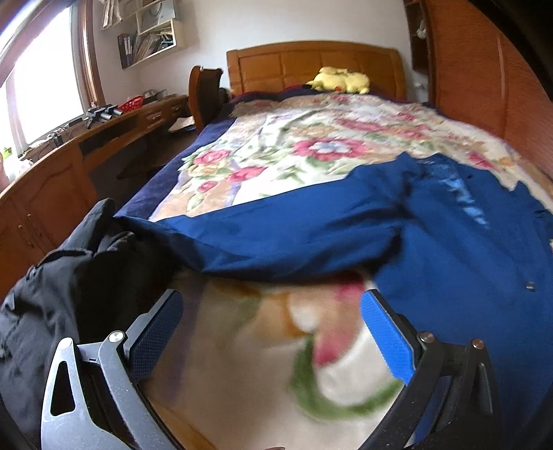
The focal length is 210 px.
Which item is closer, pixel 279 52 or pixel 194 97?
pixel 194 97

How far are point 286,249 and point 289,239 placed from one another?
0.020m

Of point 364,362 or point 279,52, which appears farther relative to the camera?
point 279,52

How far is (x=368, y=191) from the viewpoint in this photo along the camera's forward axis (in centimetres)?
23.0

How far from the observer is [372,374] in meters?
0.120

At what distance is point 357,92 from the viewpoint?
1.099 meters

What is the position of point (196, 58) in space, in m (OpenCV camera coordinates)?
(-0.616, -1.451, 1.254)

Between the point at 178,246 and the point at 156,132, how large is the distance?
135.7cm

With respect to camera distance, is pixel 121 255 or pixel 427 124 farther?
pixel 427 124

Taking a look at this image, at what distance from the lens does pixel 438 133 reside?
1.853 ft

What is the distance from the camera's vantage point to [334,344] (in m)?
0.146

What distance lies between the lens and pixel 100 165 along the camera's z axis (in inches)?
30.58

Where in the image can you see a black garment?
(59, 277)

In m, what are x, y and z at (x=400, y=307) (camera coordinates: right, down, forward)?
(0.109, 0.062, 0.148)

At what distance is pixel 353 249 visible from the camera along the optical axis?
0.598 feet

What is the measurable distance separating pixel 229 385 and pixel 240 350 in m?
0.031

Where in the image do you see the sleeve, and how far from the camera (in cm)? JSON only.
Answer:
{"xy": [283, 235], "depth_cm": 22.0}

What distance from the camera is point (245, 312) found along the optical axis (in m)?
0.180

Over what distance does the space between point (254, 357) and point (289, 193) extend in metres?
0.208
